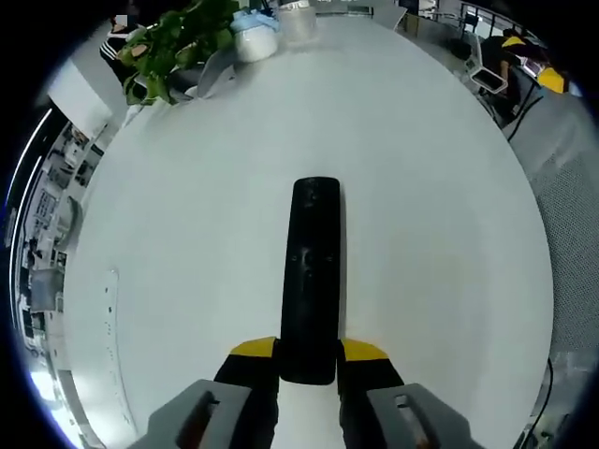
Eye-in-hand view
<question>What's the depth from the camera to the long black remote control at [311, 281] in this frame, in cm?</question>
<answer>11.7 cm</answer>
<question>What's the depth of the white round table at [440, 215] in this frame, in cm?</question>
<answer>14.9 cm</answer>
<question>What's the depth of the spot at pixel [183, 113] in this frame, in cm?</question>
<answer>27.9 cm</answer>
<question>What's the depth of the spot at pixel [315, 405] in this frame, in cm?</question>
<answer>11.6 cm</answer>
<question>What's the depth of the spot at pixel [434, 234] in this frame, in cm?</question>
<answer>14.5 cm</answer>
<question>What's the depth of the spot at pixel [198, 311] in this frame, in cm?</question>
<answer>15.4 cm</answer>
